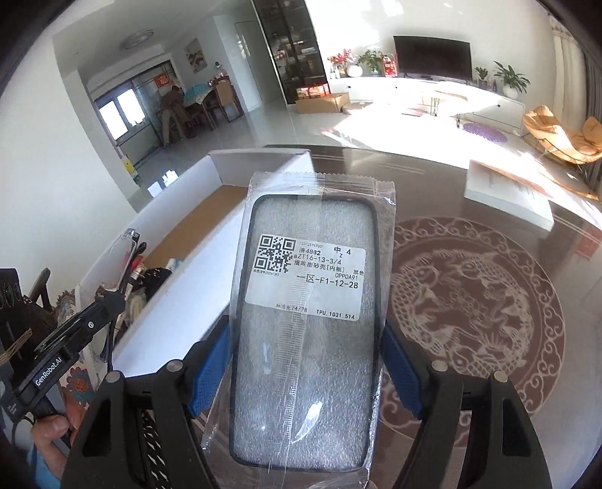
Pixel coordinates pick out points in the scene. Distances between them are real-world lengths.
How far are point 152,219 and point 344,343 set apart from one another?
51.2 centimetres

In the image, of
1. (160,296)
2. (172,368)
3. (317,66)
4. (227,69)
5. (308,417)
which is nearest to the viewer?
(172,368)

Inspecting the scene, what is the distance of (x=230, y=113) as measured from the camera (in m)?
3.575

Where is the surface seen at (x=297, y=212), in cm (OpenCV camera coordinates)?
(-0.4, -2.6, 13.2)

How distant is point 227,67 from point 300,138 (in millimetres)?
2853

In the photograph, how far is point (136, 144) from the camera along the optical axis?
135.64 inches

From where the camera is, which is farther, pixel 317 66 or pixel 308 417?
pixel 317 66

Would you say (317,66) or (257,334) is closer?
(257,334)

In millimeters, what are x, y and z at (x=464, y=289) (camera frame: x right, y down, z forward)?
(215, 43, 258)

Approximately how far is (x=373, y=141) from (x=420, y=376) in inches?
79.25

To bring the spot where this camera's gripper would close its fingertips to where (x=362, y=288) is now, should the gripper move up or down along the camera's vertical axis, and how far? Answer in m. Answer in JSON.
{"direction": "up", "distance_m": 0.021}

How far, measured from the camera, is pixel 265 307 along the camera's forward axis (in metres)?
0.111

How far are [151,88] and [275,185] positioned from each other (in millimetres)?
5787

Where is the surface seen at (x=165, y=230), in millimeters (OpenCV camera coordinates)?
(-328, -65, 475)

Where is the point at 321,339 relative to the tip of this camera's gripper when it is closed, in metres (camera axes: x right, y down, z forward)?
(0.007, 0.002, -0.025)

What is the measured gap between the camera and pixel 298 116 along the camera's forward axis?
2696 millimetres

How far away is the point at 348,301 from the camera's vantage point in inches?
4.36

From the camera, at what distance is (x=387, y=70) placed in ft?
6.210

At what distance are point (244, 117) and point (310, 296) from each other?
444.8 cm

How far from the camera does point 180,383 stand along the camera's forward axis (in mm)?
63

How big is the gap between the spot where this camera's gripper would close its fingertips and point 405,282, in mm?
211

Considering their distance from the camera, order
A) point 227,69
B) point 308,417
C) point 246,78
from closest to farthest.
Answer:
point 308,417, point 227,69, point 246,78

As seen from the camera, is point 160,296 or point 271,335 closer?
point 271,335

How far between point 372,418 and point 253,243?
4.38 inches

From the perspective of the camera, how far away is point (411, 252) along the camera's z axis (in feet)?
1.043

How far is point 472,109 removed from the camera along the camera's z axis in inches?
62.12

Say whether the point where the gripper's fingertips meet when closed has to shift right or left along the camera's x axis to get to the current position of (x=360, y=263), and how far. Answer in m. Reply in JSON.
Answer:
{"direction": "right", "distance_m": 0.028}
